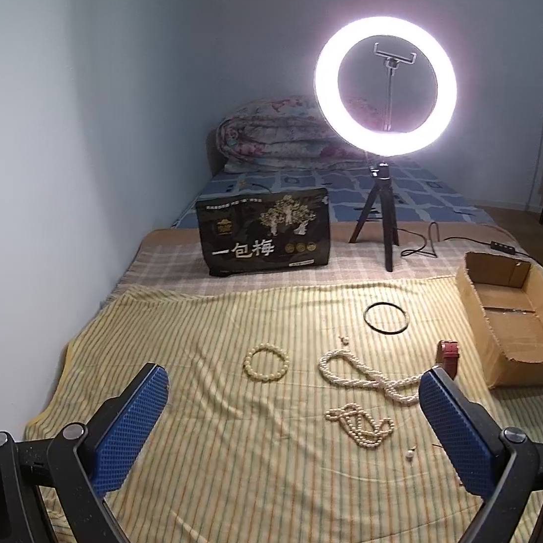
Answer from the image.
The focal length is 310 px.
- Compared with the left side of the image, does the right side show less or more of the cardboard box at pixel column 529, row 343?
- More.
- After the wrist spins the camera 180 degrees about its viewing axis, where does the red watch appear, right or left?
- Left.
